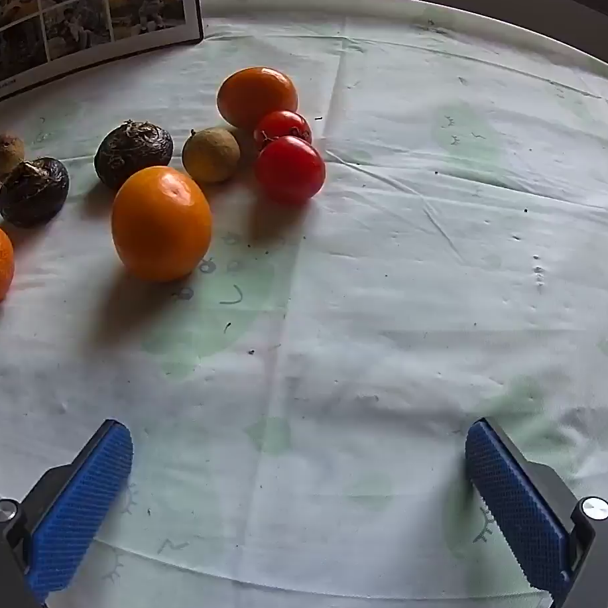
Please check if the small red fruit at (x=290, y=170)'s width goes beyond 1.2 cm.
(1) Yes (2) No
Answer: (1)
